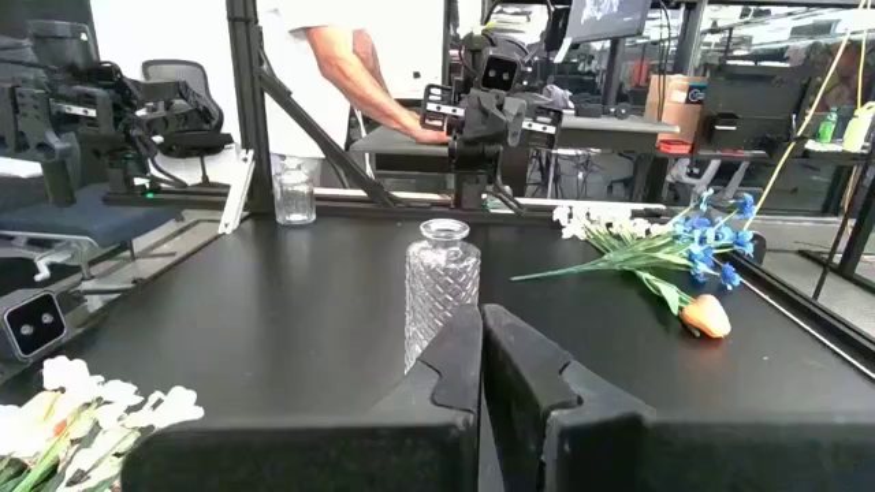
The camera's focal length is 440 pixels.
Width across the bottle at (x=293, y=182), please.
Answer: roughly 6.0 cm
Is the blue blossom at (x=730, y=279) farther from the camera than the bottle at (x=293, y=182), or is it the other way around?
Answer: The bottle, by depth.
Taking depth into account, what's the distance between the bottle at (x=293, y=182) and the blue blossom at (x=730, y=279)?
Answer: Estimated: 62.0 cm.
